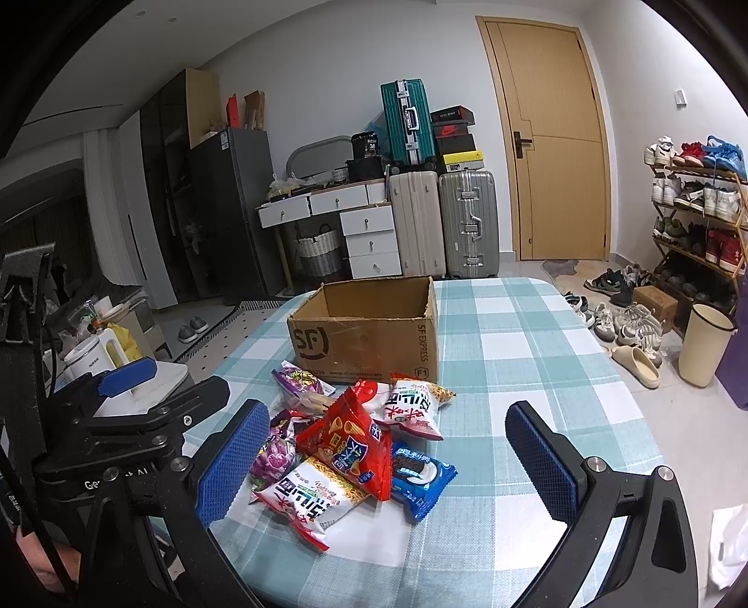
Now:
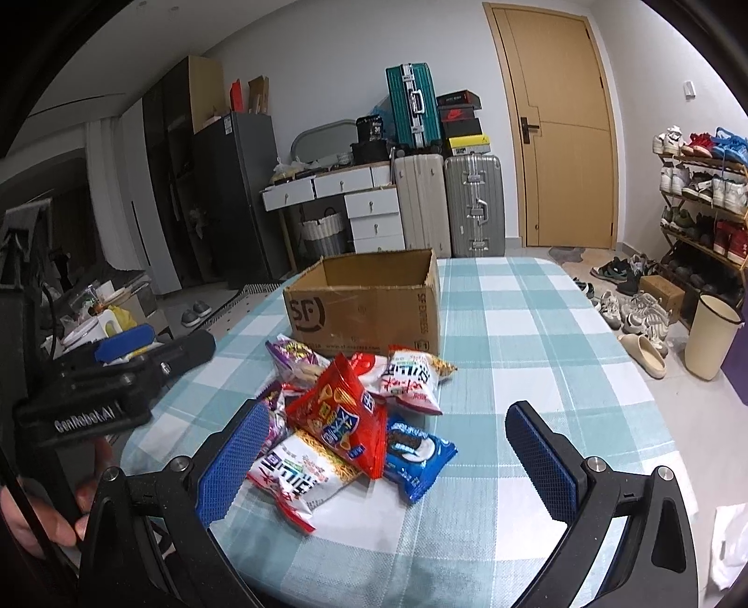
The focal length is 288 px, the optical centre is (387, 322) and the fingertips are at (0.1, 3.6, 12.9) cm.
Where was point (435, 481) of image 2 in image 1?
[438, 501]
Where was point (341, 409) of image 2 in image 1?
[351, 439]
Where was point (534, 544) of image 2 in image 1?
[530, 555]
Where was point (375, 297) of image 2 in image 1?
[377, 327]
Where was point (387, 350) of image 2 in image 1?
[389, 377]
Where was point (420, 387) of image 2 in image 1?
[422, 415]
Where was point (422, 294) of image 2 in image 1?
[422, 325]
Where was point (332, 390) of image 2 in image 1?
[342, 422]
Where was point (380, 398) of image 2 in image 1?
[384, 425]
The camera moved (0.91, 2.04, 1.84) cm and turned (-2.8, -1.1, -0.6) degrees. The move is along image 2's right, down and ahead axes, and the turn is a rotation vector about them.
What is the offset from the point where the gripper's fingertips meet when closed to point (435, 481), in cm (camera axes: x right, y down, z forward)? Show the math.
Same point in image 1: (438, 501)
Lens distortion: too large to triangulate
Estimated depth: about 23.3 cm
Right of the camera: about 4.4 cm
Down from the camera: about 14.6 cm
Offset = (right, down, depth) - fingertips = (4.4, 14.6, 23.3) - (0.1, 3.6, 12.9) = (4.3, 11.0, 10.4) cm
If I closed now, would that point be between the fingertips? no
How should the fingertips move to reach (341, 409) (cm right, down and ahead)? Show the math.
Same point in image 1: (351, 439)
Lens distortion: too large to triangulate
Estimated depth: about 23.2 cm
Right of the camera: about -3.8 cm
Down from the camera: about 7.3 cm
Offset = (right, down, depth) - fingertips = (-3.8, 7.3, 23.2) - (0.1, 3.6, 12.9) = (-3.9, 3.7, 10.3) cm
If I closed now, would that point be between the fingertips? no
